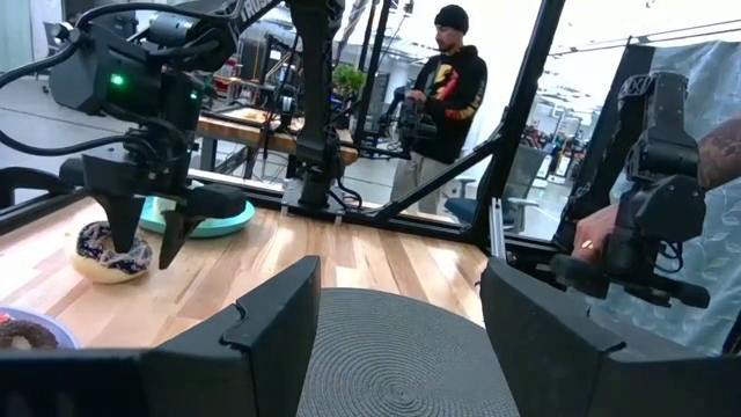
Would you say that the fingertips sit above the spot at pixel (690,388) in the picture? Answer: Yes.
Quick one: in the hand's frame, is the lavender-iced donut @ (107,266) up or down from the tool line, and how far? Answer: In the tool frame, the vertical correction needed to align with the lavender-iced donut @ (107,266) is 137 millimetres down.
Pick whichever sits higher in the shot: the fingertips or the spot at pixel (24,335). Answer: In the shot, the fingertips appear higher than the spot at pixel (24,335).
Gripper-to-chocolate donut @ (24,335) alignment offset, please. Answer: The move is 287 millimetres to the left and 137 millimetres down.
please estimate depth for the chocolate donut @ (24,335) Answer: I'd say 294 millimetres.
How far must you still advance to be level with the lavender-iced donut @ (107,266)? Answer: Approximately 258 millimetres.
